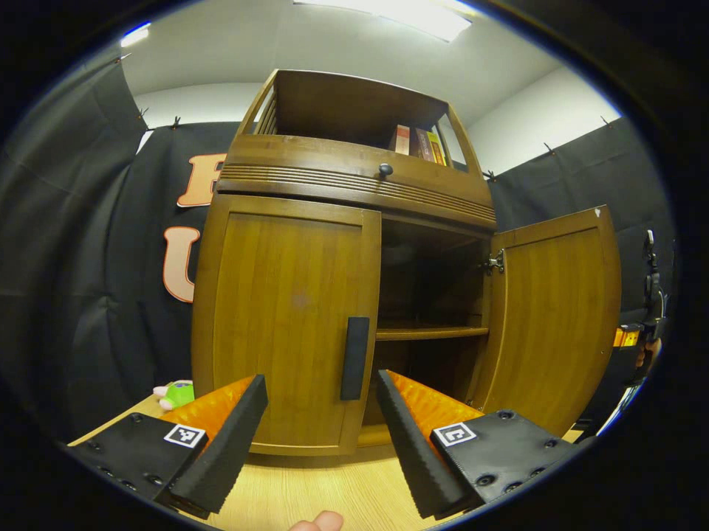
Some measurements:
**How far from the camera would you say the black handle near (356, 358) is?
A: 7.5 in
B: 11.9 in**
B

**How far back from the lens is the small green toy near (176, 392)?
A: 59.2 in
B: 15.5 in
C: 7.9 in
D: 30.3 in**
B

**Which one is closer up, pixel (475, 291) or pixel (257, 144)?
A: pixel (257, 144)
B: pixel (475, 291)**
A

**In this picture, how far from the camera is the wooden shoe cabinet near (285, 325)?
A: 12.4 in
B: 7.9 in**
A

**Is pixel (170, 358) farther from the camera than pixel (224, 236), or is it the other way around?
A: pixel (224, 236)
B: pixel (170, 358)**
B

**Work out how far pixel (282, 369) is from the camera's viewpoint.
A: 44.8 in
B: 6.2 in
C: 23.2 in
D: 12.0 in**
D

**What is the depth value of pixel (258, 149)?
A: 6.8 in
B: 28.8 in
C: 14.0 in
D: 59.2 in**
C

